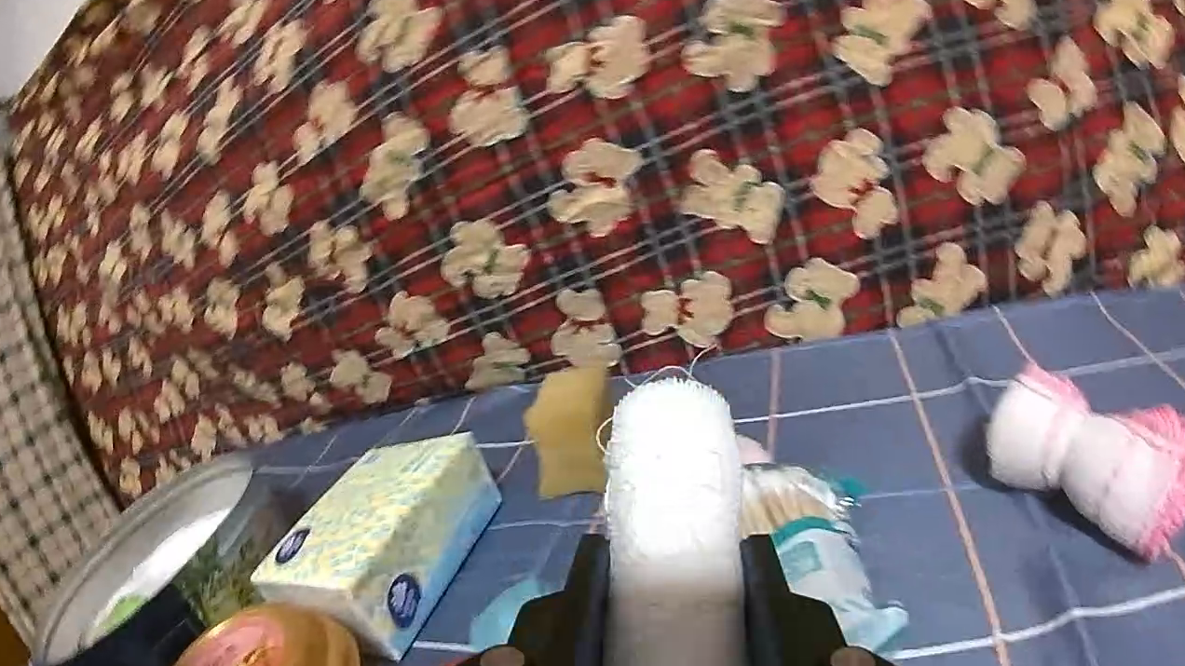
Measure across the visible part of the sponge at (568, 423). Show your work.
True size ≈ 7.4 cm
Edge pixels: (563, 370), (576, 494)
Apparent size = √((576 - 563)² + (494 - 370)²) = 125 px
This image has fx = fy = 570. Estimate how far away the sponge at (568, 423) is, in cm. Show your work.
Depth = focal length × true size / apparent size = 570 × 7.4 / 125 = 33.7 cm
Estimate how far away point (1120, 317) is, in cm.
33.2
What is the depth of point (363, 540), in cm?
23.8
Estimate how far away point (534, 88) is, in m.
0.364
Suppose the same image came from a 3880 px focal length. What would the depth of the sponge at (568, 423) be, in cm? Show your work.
Depth = focal length × true size / apparent size = 3880 × 7.4 / 125 = 229.7 cm
